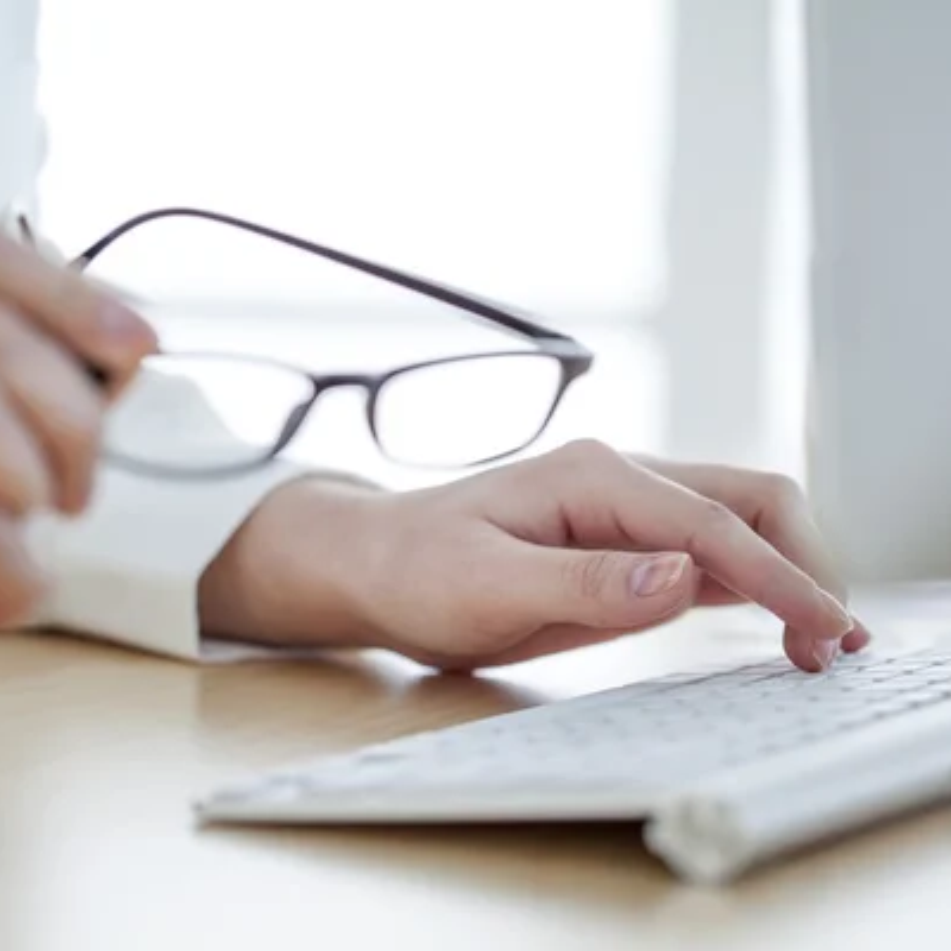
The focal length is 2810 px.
- the black eyeglass frame length estimate (cm): 13.9
- depth reading for the eyeglass temple arm near (343, 260) (cm): 71.8
- the black eyeglass frame distance to camera (cm): 72.4
